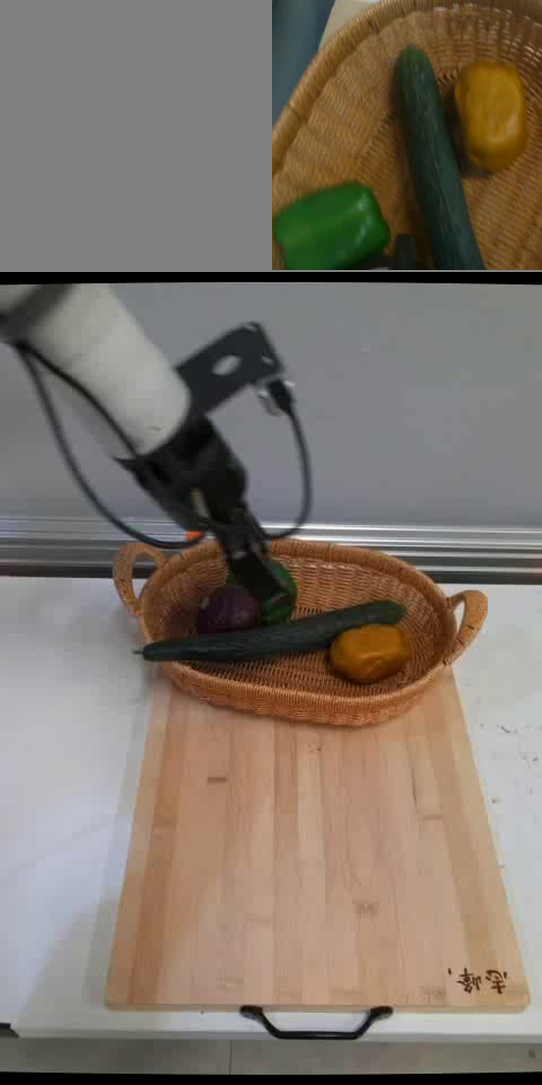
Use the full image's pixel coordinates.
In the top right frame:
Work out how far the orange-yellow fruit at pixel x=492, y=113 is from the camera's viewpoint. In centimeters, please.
I'd say 32.7 centimeters.

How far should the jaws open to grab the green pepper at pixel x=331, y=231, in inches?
3.0 inches or so.

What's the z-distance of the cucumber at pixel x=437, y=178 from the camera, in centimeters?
Somewhere near 32.6 centimeters.

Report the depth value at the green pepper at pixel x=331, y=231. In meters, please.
The depth is 0.307 meters.

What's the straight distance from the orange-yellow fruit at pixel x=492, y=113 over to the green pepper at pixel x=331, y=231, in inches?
About 5.8 inches apart.

